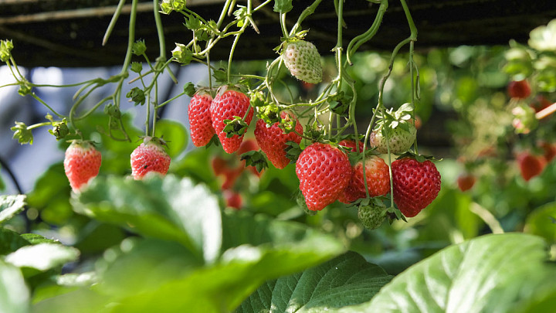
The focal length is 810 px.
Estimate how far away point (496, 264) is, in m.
0.370
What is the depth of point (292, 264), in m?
0.342
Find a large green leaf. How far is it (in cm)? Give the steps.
Location: (157, 209)
Edge pixels: (75, 194), (220, 226)
Size in the image = √((220 - 75)² + (226 - 194)²) = 148 px
Real size ≈ 6.5 cm
Distance = focal length · real size / size in the image = 810 · 6.5 / 148 = 35.6 cm
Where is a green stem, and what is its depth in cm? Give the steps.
Location: (46, 105)
Edge pixels: (31, 93), (63, 117)
Size in the image = √((63 - 31)² + (117 - 93)²) = 40 px
Real size ≈ 2.6 cm
Distance = focal length · real size / size in the image = 810 · 2.6 / 40 = 52.6 cm
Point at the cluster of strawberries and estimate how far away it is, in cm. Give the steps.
Location: (320, 156)
Edge pixels: (188, 117), (439, 188)
Size in the image = √((439 - 188)² + (188 - 117)²) = 261 px
Real size ≈ 16.5 cm
Distance = focal length · real size / size in the image = 810 · 16.5 / 261 = 51.2 cm
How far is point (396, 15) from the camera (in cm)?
59.9
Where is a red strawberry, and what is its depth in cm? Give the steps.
Location: (322, 175)
Edge pixels: (318, 210), (326, 144)
Size in the image = √((326 - 318)² + (210 - 144)²) = 66 px
Real size ≈ 4.1 cm
Distance = focal length · real size / size in the image = 810 · 4.1 / 66 = 50.3 cm
